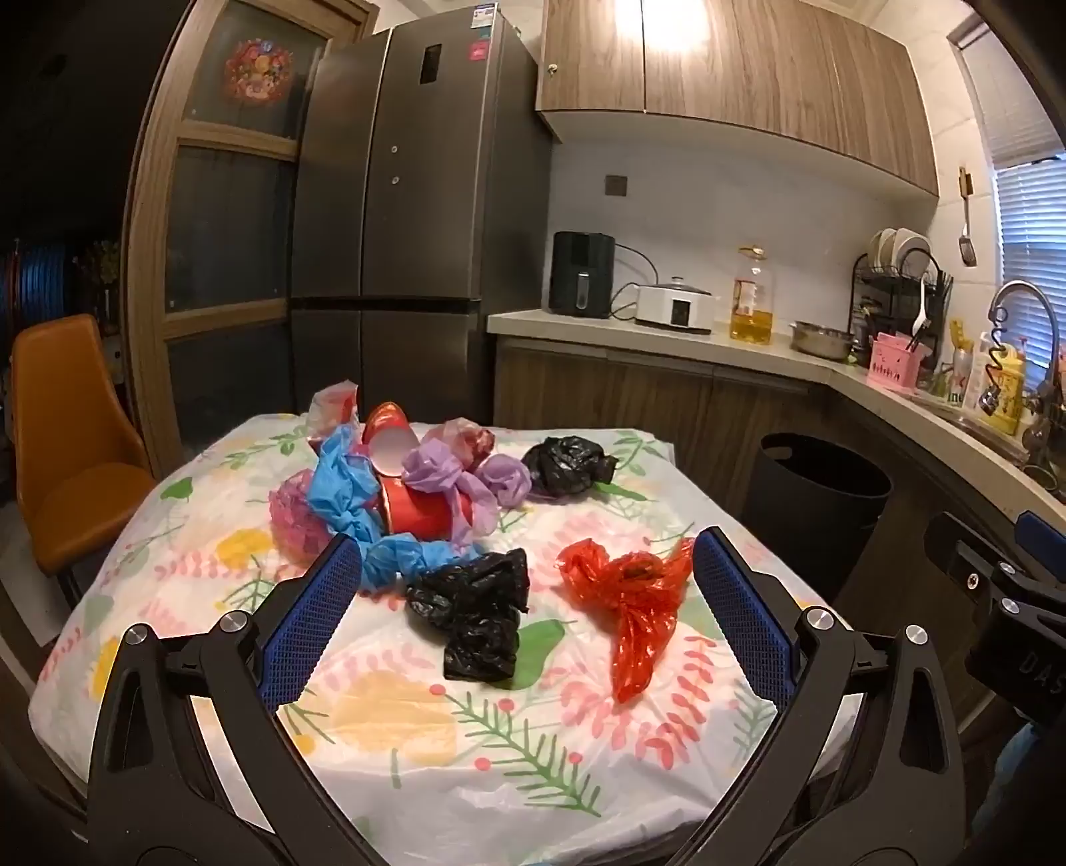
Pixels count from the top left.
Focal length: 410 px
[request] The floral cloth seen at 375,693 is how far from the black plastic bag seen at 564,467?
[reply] Around 30.8 cm.
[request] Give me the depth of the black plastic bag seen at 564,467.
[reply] It's roughly 45.1 cm from the lens.
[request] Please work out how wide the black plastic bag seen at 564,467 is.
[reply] Close to 9.2 cm.
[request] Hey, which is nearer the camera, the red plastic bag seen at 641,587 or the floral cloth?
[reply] The floral cloth sits closer.
